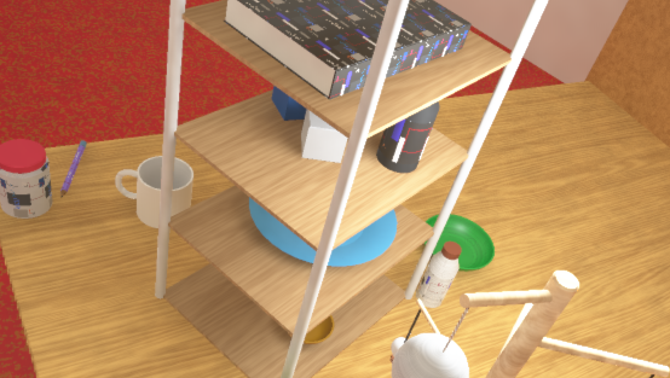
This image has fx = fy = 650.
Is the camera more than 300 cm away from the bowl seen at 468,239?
No
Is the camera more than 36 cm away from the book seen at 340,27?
Yes
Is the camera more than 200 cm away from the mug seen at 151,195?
No
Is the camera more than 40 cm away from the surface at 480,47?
Yes
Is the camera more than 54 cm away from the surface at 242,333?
Yes
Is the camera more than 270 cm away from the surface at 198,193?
No
